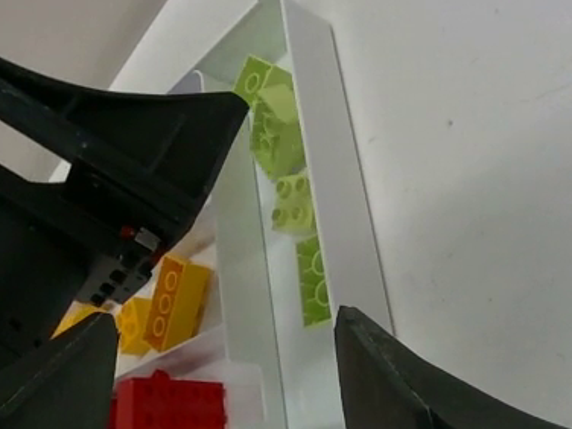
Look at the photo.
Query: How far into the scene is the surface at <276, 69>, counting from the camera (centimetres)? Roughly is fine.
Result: Approx. 37 centimetres.
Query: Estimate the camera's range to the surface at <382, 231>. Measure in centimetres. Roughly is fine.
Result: Approx. 31 centimetres.
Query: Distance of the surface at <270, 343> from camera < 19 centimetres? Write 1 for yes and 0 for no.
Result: 0
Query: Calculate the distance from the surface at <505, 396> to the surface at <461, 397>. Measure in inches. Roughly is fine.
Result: Approx. 7 inches.
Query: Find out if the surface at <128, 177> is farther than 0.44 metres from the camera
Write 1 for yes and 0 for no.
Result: 0
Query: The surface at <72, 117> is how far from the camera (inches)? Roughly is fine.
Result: Approx. 9 inches.
